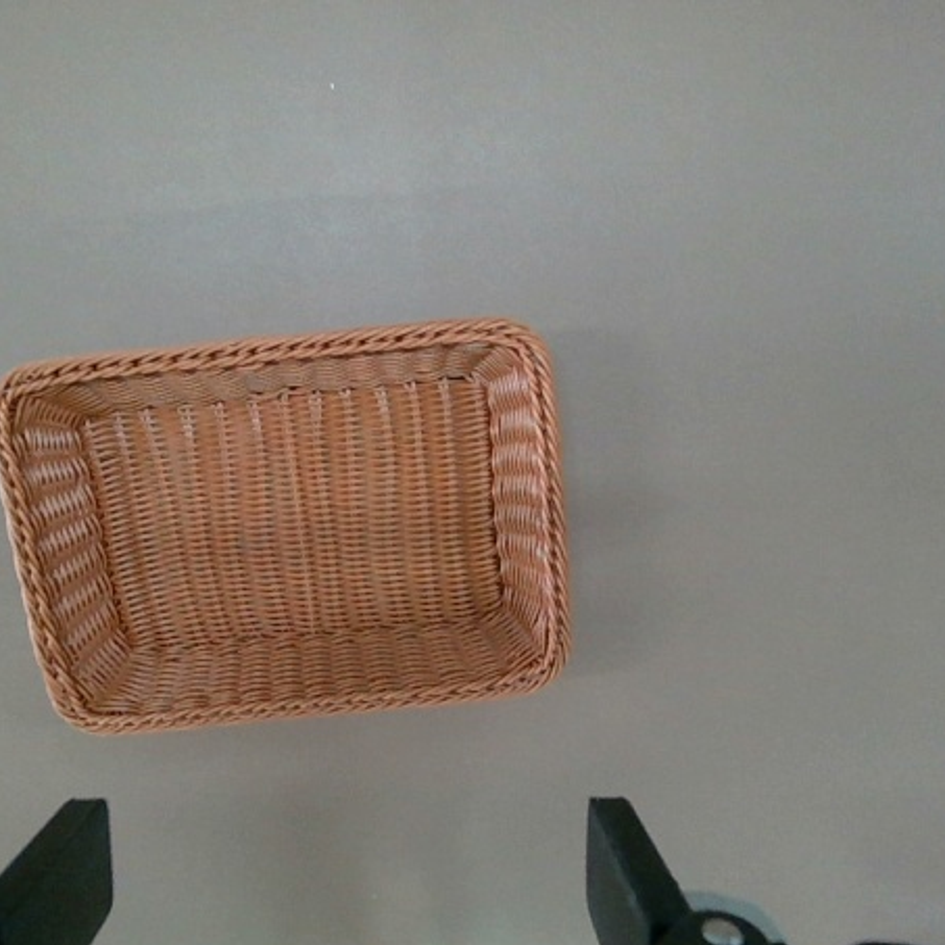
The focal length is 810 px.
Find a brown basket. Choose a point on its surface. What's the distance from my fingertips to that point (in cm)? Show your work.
Where the fingertips would meet: at (352, 815), depth: about 16.4 cm
Brown basket: at (274, 359), depth: about 48.5 cm
Ahead = object depth - fingertip depth = 48.5 - 16.4 = 32.1 cm
Right of the fingertips: about -6.7 cm
Down from the fingertips: about -15.2 cm
Straight-line distance = sqrt(ahead^2 + right^2 + down^2) = sqrt(32.1^2 + (-6.7)^2 + (-15.2)^2) = 36.1 cm
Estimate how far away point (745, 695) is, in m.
0.60
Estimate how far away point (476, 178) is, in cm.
51.9
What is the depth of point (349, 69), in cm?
50.3
